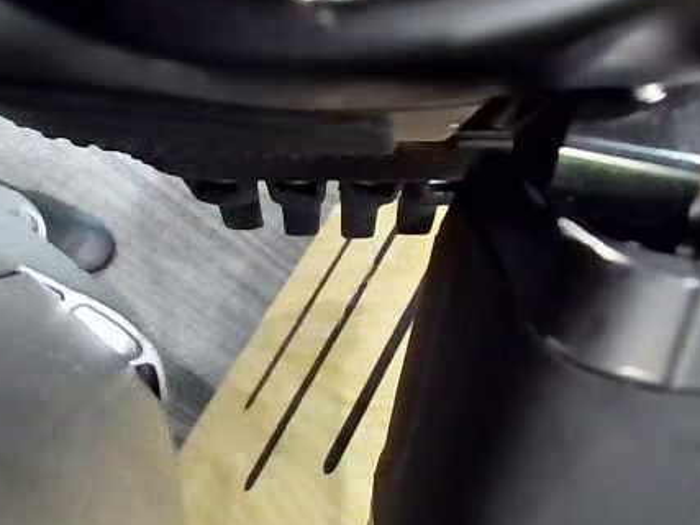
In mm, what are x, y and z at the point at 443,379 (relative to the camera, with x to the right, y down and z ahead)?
(13, 16, 66)

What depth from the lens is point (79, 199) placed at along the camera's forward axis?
1.741 feet

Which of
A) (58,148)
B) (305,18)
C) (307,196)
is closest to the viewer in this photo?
(305,18)

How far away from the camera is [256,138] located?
6.4 cm

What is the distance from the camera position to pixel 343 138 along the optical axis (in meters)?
0.06

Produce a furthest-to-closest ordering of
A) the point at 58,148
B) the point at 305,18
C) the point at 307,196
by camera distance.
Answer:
the point at 58,148 > the point at 307,196 > the point at 305,18

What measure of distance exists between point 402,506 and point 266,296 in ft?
1.94

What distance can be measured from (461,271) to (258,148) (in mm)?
33

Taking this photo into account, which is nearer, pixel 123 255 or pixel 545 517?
pixel 545 517

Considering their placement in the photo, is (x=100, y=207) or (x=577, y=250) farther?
(x=100, y=207)

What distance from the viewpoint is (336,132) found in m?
0.06

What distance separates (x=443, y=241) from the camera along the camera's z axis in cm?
7.6

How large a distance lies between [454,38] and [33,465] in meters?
0.14

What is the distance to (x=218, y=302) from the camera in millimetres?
619

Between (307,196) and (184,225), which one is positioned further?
(184,225)

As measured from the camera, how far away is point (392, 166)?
0.09 metres

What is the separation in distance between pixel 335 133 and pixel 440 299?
0.03 metres

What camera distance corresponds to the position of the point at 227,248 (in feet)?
2.04

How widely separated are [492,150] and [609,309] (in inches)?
1.22

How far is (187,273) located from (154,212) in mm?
82

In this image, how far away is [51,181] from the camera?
1.689 feet

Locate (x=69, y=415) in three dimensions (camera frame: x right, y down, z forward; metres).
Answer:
(-0.083, 0.045, 0.141)

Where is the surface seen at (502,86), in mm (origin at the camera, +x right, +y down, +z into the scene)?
(16, -18, 52)
